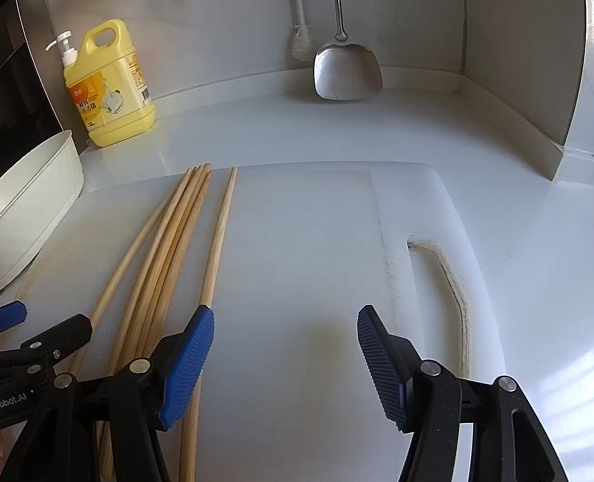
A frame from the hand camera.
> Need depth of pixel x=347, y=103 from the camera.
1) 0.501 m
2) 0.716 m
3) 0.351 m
3)
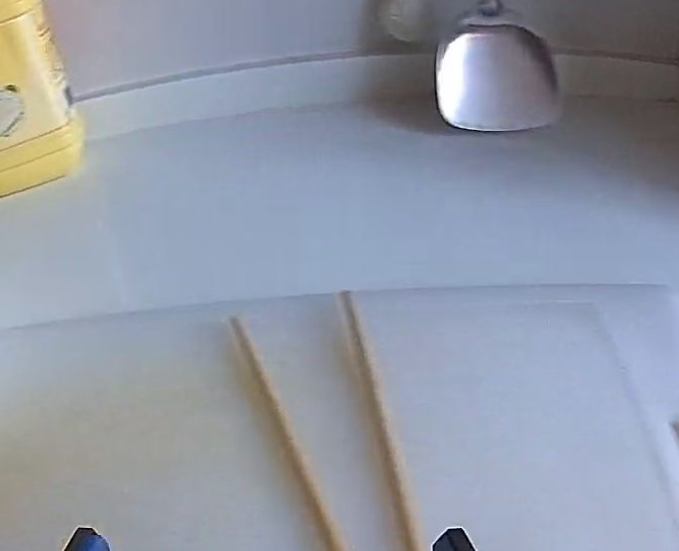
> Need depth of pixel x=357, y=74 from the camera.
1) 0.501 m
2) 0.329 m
1)
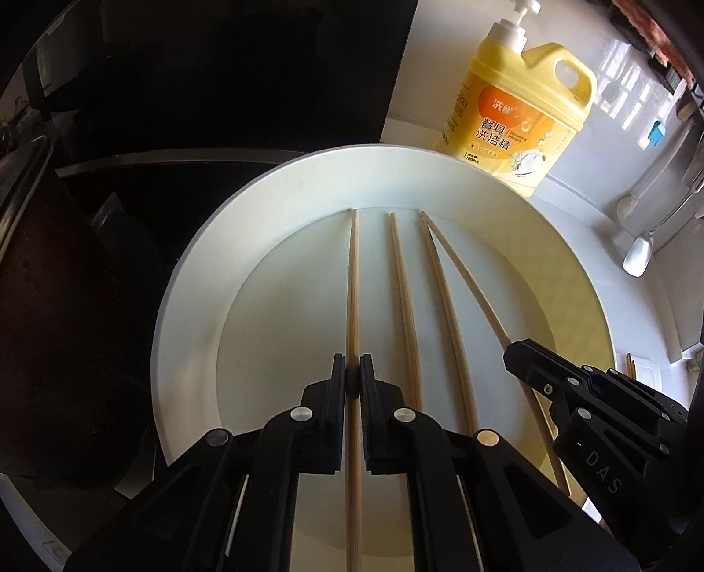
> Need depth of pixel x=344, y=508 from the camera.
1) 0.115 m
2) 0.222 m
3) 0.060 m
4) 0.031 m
1)
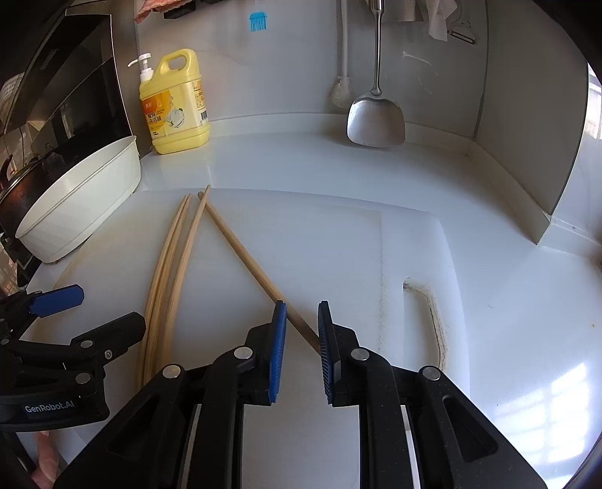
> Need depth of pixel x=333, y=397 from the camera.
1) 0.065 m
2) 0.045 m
1)
